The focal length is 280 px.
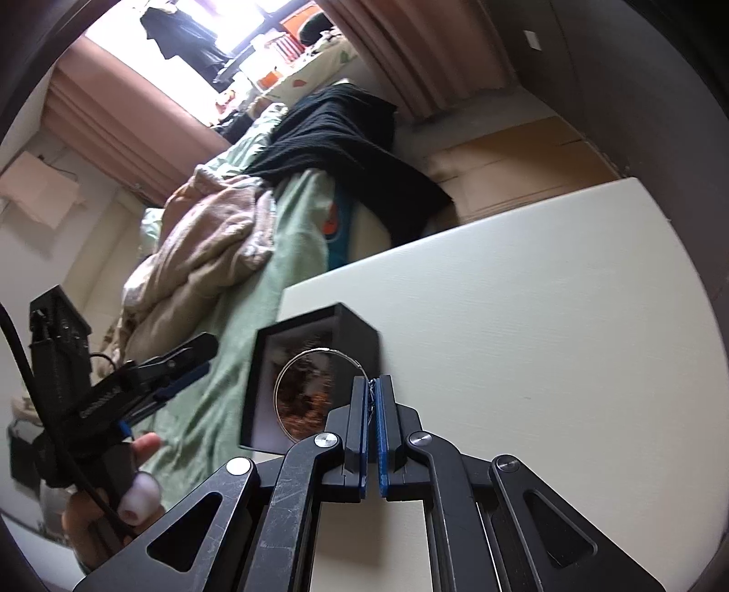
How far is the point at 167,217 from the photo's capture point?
59.9 cm

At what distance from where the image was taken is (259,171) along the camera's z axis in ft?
1.886

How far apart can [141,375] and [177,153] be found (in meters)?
1.968

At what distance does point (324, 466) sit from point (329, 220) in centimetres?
54.5

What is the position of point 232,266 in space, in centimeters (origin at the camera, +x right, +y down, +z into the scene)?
(-23.2, -8.0, 43.3)

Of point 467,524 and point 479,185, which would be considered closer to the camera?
point 467,524

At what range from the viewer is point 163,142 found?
1.195m

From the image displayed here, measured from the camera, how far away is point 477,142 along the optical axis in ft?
3.086

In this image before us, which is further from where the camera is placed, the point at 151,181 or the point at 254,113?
the point at 151,181

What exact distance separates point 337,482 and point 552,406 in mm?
146

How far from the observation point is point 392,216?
2.533ft

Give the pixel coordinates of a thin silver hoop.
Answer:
(319, 391)

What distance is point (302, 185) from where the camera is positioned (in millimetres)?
523

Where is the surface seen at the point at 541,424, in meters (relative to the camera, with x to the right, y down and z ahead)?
(0.109, 0.070, 0.142)

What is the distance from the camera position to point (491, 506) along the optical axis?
0.061 m

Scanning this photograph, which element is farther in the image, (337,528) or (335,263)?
(335,263)

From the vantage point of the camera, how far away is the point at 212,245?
1.451 ft

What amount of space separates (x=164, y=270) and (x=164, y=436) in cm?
35.0
